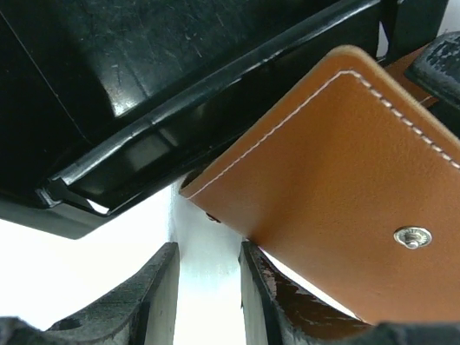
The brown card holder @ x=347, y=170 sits 10.0 cm from the camera.
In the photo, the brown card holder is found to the right of the gripper.
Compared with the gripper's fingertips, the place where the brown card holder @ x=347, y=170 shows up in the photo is higher.
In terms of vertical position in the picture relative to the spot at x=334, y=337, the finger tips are further up.
